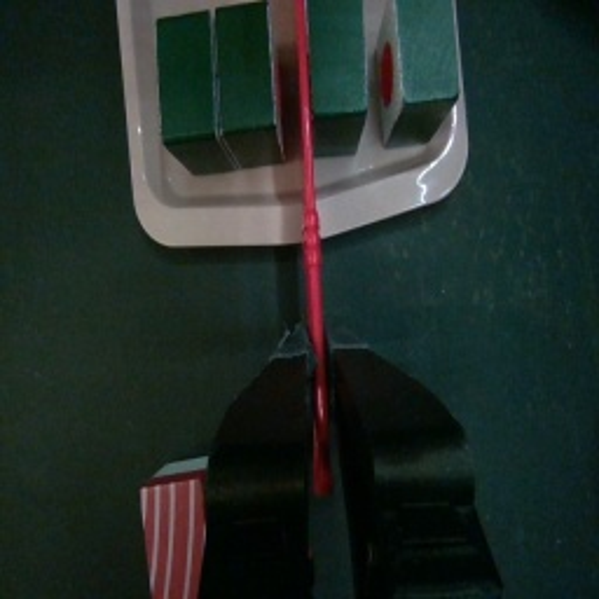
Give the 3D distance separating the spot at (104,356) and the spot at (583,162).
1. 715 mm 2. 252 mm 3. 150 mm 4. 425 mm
2.
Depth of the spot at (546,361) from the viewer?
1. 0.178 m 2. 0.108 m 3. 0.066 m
1.
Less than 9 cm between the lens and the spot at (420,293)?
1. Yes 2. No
2.
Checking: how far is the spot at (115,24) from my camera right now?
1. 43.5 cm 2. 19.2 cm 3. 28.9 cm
2.
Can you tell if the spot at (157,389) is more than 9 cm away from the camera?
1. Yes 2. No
1.
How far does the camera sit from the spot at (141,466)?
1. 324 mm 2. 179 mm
2.
